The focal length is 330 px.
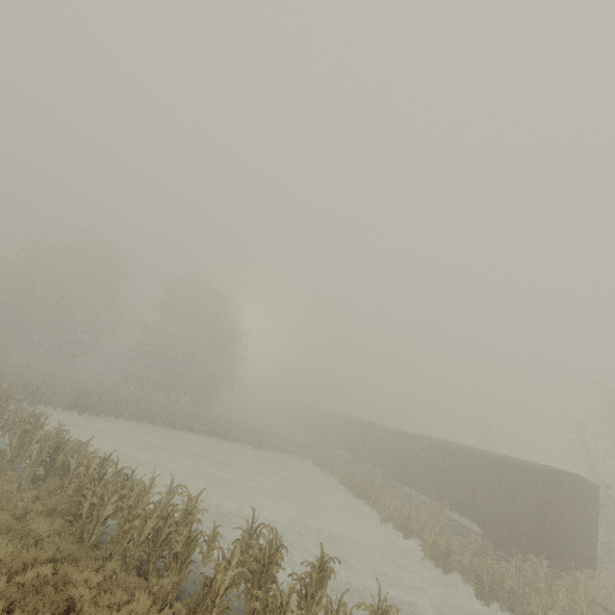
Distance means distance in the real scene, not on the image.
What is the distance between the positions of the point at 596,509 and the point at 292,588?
55.8 ft

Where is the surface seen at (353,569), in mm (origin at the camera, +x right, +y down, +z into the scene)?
(1790, 10389, 12890)

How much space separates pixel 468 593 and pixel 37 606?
1557 cm

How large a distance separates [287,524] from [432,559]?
7.26 metres

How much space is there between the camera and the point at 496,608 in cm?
1304

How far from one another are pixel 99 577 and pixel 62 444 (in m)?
7.64

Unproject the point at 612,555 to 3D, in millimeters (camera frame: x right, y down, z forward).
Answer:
(17486, 14297, 19069)

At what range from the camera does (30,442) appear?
13270 mm

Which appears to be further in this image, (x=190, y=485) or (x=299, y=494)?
(x=299, y=494)

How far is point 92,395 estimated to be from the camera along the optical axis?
26.2 metres

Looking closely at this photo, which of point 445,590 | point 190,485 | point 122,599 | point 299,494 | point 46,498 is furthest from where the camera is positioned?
point 299,494

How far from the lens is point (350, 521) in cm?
1938

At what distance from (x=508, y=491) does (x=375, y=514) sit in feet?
31.2

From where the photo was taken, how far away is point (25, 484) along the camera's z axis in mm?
11605

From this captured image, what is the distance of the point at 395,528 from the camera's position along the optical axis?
19.2m

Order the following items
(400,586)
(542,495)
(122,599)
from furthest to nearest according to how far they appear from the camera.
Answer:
(542,495) → (400,586) → (122,599)

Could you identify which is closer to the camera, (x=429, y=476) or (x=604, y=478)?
(x=429, y=476)

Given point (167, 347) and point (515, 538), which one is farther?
point (167, 347)

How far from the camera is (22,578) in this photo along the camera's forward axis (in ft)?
21.2
